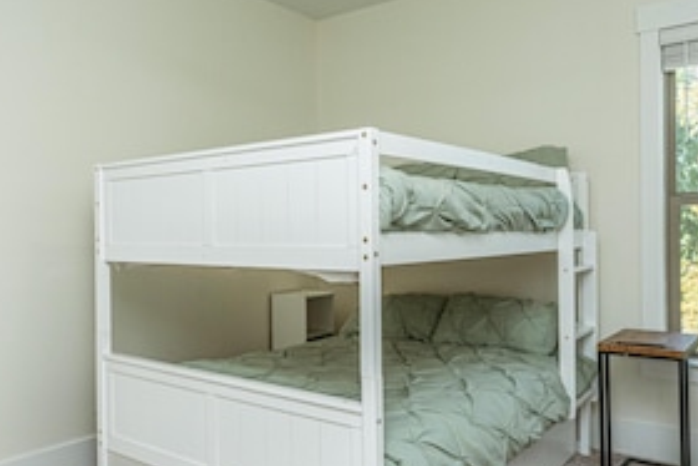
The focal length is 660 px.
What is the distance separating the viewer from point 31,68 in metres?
2.85

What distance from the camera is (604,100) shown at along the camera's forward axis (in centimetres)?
336

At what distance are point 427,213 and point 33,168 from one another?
6.02 feet

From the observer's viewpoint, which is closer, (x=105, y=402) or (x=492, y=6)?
(x=105, y=402)

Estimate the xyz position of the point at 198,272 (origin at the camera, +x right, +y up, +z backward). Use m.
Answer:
(-0.83, -0.22, -3.56)

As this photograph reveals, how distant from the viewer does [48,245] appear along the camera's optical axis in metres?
2.91

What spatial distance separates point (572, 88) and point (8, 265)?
2818 mm

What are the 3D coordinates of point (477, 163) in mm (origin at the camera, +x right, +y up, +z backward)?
(454, 251, -2404)

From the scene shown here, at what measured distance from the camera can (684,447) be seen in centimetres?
262

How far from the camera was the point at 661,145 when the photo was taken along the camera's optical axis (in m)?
3.23

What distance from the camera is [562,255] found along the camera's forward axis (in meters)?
3.12

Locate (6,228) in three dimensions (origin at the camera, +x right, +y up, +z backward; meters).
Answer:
(-1.46, 0.02, -2.76)

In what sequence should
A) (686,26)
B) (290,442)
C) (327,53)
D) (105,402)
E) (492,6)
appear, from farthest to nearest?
(327,53), (492,6), (686,26), (105,402), (290,442)

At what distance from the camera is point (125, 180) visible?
2.48 metres

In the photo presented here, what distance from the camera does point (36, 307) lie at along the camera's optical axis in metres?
2.87

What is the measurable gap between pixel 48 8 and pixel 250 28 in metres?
1.30

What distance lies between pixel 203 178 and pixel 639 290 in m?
2.23

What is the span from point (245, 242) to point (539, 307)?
170cm

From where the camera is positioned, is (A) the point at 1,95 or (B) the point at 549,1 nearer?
(A) the point at 1,95

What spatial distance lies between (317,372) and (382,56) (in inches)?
89.7

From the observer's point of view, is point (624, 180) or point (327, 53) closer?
point (624, 180)

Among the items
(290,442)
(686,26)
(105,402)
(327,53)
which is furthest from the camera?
(327,53)

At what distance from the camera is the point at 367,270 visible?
1.78 metres
